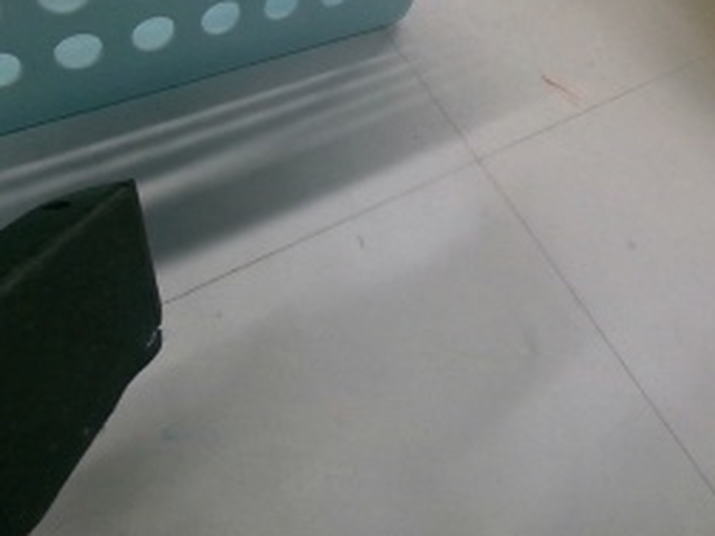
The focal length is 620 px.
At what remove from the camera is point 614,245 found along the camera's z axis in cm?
16.3

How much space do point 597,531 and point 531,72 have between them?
0.423ft

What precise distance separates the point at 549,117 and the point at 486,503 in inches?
4.33

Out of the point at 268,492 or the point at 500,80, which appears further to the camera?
the point at 500,80

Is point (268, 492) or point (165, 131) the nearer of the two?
point (268, 492)

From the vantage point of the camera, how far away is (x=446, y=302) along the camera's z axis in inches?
5.73

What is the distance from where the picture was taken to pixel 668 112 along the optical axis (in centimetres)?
18.9

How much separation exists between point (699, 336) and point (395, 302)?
0.275 feet

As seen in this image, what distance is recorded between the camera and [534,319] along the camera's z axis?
14.8 cm

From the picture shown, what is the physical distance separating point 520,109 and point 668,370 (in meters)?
0.083

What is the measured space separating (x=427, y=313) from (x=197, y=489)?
6.1 cm

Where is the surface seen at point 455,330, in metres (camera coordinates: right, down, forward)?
(0.023, 0.015, 0.143)

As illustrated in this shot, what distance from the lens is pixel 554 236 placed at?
0.524 ft

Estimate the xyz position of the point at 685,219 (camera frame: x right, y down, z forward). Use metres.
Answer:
(0.096, -0.014, 0.172)

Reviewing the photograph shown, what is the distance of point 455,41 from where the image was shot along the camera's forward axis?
181 mm

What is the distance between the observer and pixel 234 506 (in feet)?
0.390

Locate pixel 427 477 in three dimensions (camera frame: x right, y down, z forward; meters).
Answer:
(0.015, 0.044, 0.128)

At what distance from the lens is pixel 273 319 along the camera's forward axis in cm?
13.6

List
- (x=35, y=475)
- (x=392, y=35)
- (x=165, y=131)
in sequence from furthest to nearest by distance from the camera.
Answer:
(x=392, y=35) > (x=165, y=131) > (x=35, y=475)

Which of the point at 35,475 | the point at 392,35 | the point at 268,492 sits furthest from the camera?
the point at 392,35

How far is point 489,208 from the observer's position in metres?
0.159

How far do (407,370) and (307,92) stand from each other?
7.7 centimetres

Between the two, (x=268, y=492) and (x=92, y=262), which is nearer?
(x=92, y=262)
